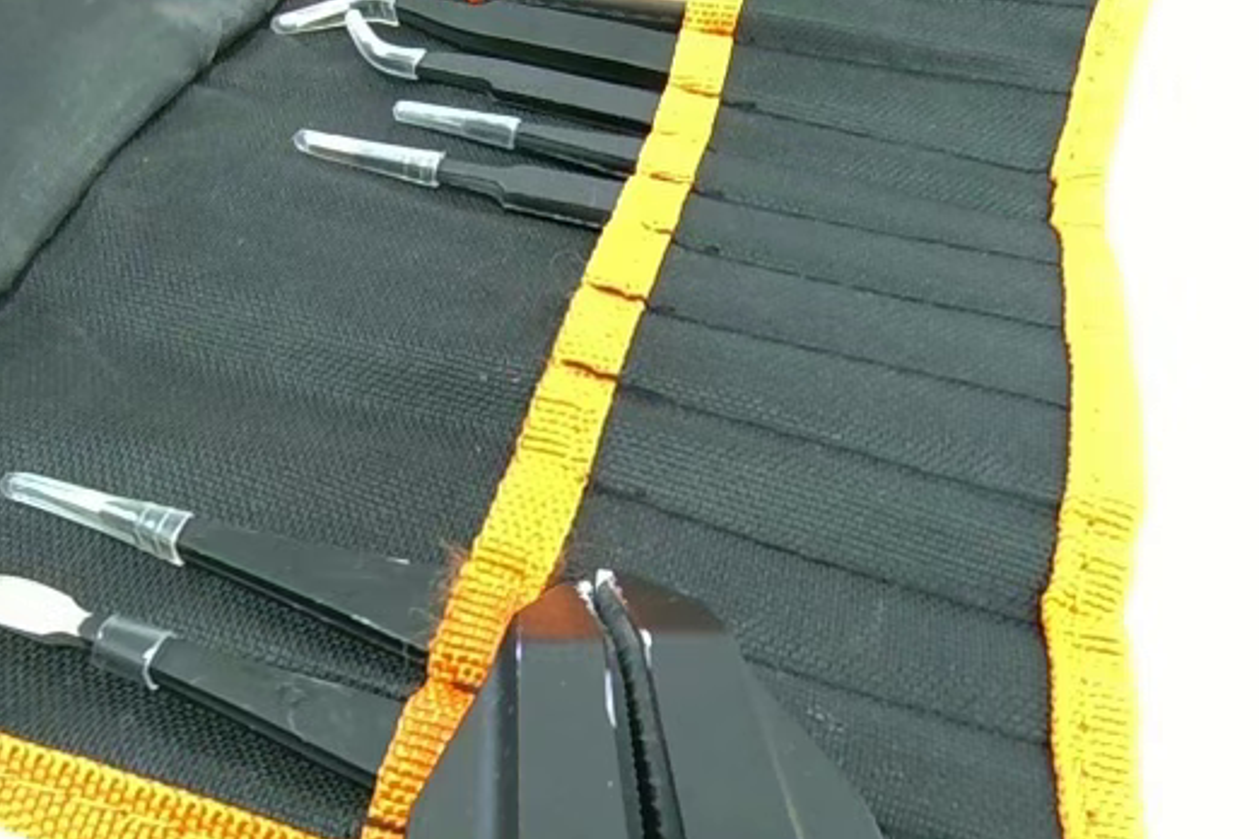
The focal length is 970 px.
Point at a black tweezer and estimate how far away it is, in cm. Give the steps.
Location: (541, 191)
Edges: (296, 142), (613, 206)
Size in the image = sqrt((613 - 296)^2 + (206 - 142)^2) = 323 px
Physical size: about 4.7 cm
Depth = focal length * physical size / size in the image = 970 * 4.7 / 323 = 14.1 cm
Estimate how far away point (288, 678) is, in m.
0.094
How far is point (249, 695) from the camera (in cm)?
9.3
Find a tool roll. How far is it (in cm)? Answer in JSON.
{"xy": [821, 396], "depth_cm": 11.4}
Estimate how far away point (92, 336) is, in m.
0.119
